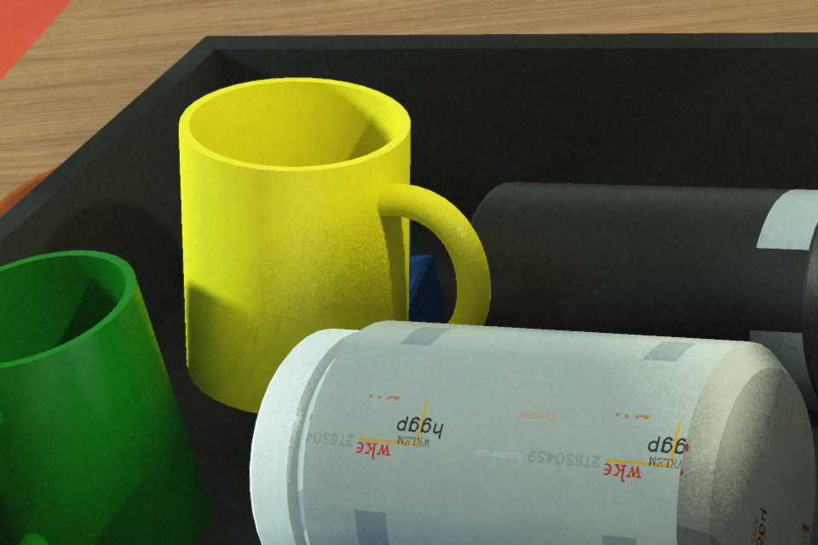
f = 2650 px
Prompt: distance camera the point at (227, 387)
Response: 81.3 centimetres

Prompt: What's the range from the camera to the mug near (302, 226)?
Response: 78.1 centimetres

Prompt: What's the depth of the point at (698, 254) in this frame?
Response: 77.7 centimetres

Prompt: For this image, is the camera closer to the point at (568, 291) or not, when compared with the point at (432, 144)? Answer yes or no.
Response: Yes

